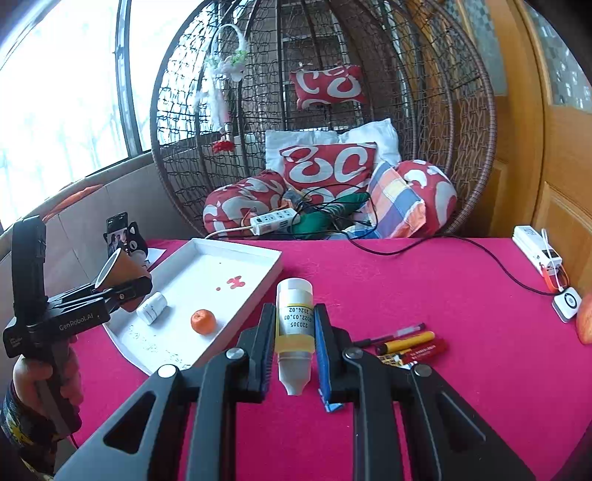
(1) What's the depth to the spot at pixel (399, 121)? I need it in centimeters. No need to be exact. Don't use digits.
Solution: Seventy-five centimetres
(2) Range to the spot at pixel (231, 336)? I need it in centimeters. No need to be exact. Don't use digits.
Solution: Thirty centimetres
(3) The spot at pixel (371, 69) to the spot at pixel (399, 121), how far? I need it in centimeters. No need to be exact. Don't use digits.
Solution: Twenty-seven centimetres
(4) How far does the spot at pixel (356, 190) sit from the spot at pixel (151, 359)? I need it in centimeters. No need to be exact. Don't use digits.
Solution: Seventy-seven centimetres
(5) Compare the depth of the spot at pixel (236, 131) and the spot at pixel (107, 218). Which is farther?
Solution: The spot at pixel (236, 131)
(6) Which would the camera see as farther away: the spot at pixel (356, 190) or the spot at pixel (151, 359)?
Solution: The spot at pixel (356, 190)
